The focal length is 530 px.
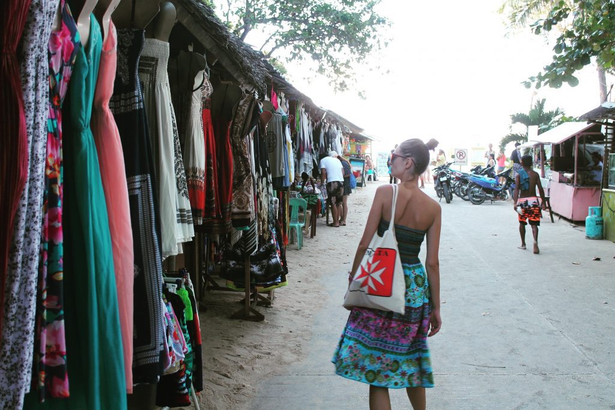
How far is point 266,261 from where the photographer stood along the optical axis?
5.68 m

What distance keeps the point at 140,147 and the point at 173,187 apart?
1.41 feet

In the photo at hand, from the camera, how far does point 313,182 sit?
1116cm

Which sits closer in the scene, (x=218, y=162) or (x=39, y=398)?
(x=39, y=398)

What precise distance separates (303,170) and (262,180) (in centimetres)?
419

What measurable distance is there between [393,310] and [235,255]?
321 cm

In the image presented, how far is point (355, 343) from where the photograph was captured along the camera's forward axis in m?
2.86

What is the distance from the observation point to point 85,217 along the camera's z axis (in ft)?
5.61

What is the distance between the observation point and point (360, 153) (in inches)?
1109

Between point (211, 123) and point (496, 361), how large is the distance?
3033mm

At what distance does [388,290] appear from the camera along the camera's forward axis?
2779mm

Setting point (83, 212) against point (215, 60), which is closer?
point (83, 212)

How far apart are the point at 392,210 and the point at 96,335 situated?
1.70 m

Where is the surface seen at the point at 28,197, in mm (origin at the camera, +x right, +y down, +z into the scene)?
(-799, -22, 1528)

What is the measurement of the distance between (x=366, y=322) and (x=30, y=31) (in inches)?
81.8

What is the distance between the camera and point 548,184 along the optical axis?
1642 centimetres

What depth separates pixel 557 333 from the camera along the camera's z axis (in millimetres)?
5219

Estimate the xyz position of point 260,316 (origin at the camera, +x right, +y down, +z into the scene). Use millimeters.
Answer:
(-497, 1170, 5621)

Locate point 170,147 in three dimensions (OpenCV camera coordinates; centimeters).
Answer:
(-65, -27, 252)

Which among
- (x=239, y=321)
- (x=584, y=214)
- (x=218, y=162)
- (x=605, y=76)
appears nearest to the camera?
(x=218, y=162)

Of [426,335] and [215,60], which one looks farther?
[215,60]

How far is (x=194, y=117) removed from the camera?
3264mm

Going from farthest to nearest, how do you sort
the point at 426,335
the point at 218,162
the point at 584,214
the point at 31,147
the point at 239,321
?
the point at 584,214 → the point at 239,321 → the point at 218,162 → the point at 426,335 → the point at 31,147
